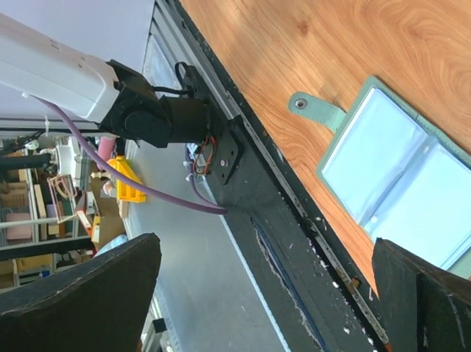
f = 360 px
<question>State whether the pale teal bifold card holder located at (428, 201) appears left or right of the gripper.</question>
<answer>right</answer>
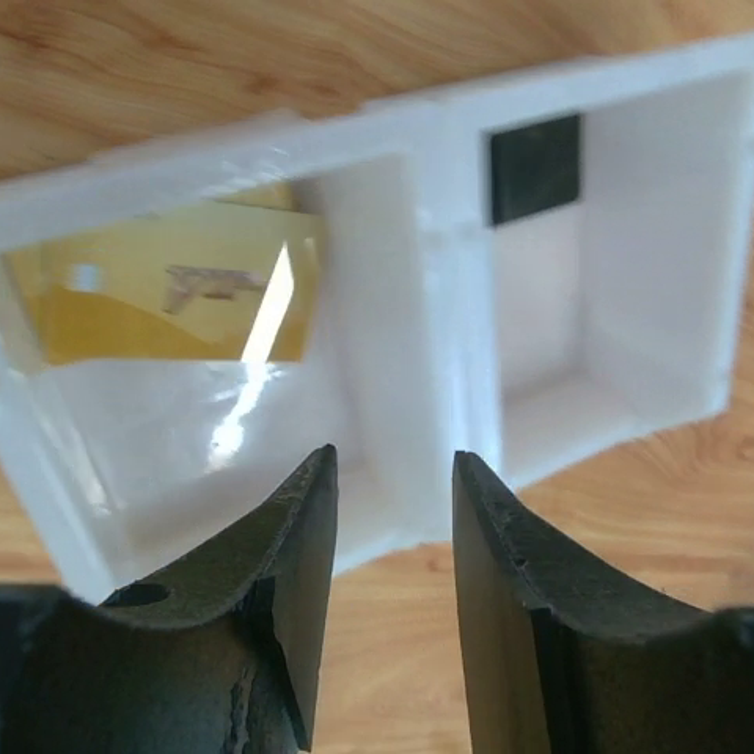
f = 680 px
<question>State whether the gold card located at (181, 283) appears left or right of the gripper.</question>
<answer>left</answer>
